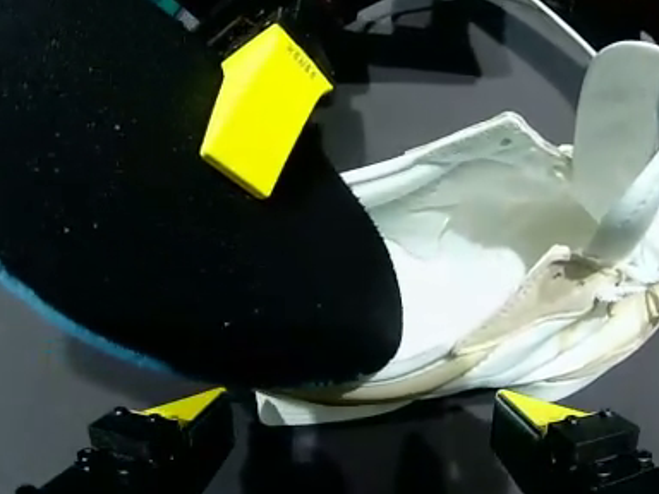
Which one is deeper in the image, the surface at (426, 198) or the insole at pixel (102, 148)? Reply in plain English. The surface at (426, 198) is further.
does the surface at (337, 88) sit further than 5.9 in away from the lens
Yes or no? Yes
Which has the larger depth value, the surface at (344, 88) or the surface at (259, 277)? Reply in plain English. The surface at (344, 88) is deeper.
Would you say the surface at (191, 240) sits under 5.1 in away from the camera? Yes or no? Yes
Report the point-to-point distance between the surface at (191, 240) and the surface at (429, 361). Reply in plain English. About 3 in apart.
